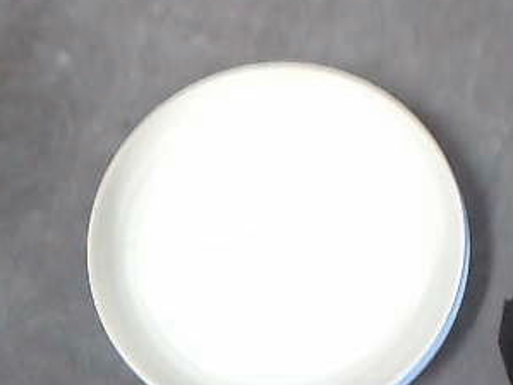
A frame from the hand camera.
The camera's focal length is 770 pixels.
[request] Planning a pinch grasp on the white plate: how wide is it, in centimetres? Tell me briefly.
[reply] Maybe 20.3 cm.
